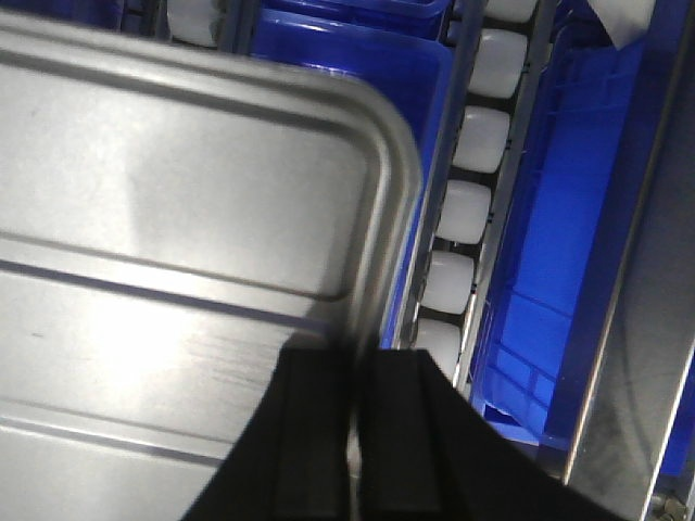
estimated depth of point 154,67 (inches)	4.2
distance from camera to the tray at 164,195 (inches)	4.6
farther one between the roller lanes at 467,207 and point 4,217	roller lanes at 467,207
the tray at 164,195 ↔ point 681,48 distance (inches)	8.4
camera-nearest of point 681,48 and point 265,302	point 265,302
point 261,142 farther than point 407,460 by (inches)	1.3
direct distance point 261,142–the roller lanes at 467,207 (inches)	7.2
